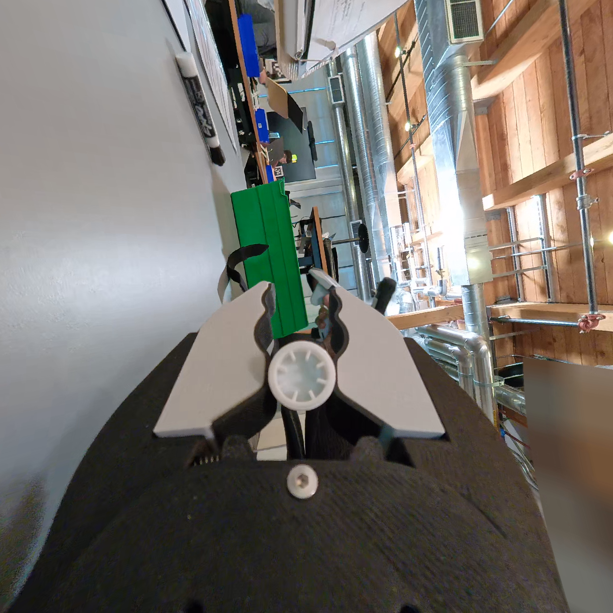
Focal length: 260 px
depth from camera for the white round cap at [301, 376]
75 mm.
Distance of the surface at [456, 201] from the lens?
2669 mm.
Need to know if the surface at [38, 129] is further from the camera than the surface at [440, 535].
Yes.
Find the depth of the surface at [257, 386].
73 mm.
What's the z-distance of the surface at [411, 179] from the camera?
4875 mm.
Could you work out the distance between the white round cap at [301, 376] and the surface at [38, 129]?
128 mm.
I want to know how far the surface at [329, 312] is from the camera.
128 mm.
Where along the depth axis is the surface at [38, 516], counting from the camera?
71 mm.
